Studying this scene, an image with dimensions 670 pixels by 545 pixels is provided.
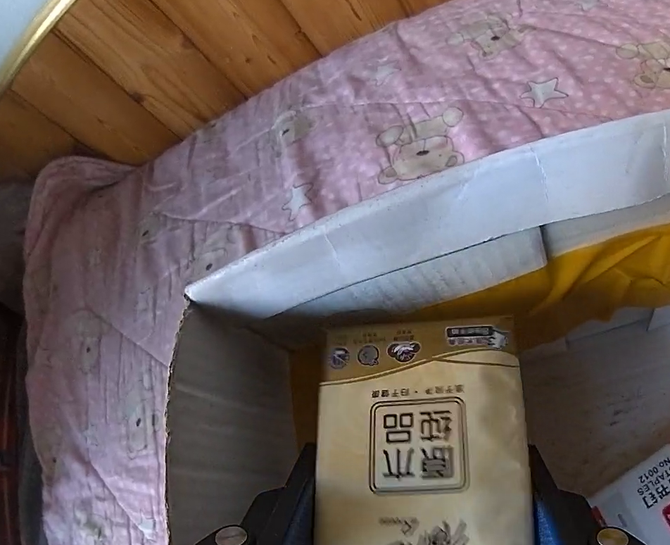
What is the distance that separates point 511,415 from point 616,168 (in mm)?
60

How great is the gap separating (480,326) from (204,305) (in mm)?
72

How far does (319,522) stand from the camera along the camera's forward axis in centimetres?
8.7

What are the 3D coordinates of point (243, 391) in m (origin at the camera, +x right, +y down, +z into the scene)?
(-0.027, 0.033, 0.119)

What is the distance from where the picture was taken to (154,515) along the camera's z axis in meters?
0.248

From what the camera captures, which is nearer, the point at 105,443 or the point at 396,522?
the point at 396,522

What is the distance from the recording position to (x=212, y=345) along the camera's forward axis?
114 mm

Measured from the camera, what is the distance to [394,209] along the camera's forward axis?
0.291 feet

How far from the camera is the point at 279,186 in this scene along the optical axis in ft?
1.040

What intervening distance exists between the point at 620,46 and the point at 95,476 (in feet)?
1.710

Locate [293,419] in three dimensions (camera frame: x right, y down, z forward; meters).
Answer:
(-0.014, 0.047, 0.135)

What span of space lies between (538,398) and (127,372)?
310 millimetres

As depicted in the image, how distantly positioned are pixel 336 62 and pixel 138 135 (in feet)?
0.781

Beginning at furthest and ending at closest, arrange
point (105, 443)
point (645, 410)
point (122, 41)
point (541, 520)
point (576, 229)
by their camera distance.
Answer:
point (122, 41), point (105, 443), point (645, 410), point (576, 229), point (541, 520)

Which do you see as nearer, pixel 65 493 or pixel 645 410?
pixel 645 410

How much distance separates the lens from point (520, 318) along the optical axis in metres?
0.131

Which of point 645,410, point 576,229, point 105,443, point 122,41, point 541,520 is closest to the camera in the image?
point 541,520

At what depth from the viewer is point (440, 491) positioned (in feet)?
0.273

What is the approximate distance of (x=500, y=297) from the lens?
0.119 metres

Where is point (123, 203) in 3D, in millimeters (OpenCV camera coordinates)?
(-241, -84, 450)

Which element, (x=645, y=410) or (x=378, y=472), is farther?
(x=645, y=410)

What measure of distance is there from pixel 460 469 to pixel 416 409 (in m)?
0.017

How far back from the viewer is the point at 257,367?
129 millimetres
